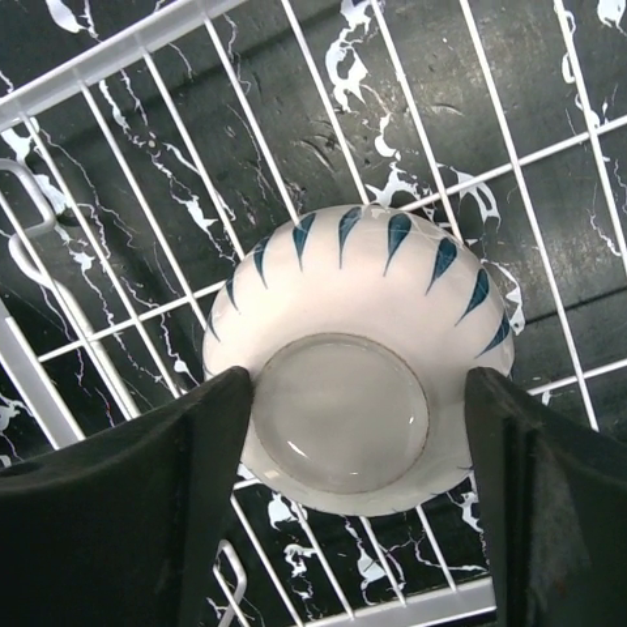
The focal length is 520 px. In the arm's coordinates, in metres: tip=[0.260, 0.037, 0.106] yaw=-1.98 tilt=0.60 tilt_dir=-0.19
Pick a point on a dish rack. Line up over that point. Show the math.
Dish rack: at (102, 62)
Going straight down, the gripper lands at: (358, 376)
Gap right in the picture ≈ -0.094 m
Gap up in the picture ≈ 0.091 m
Picture right, in the arm's axes = (cos(yaw), sin(yaw)) = (cos(-1.98), sin(-1.98)) = (-0.398, -0.917)
Picture up, in the arm's axes = (-sin(yaw), cos(yaw)) = (0.917, -0.398)
Move = gap right · picture right + gap up · picture up = -0.094 · (-0.398, -0.917) + 0.091 · (0.917, -0.398) = (0.121, 0.050) m
Goal = tip + move = (0.260, 0.037) + (0.121, 0.050) = (0.381, 0.087) m
Length of the move = √(0.121² + 0.050²) = 0.131 m
Lined up to begin with (within 0.02 m)? 0.131 ≥ 0.02, so no
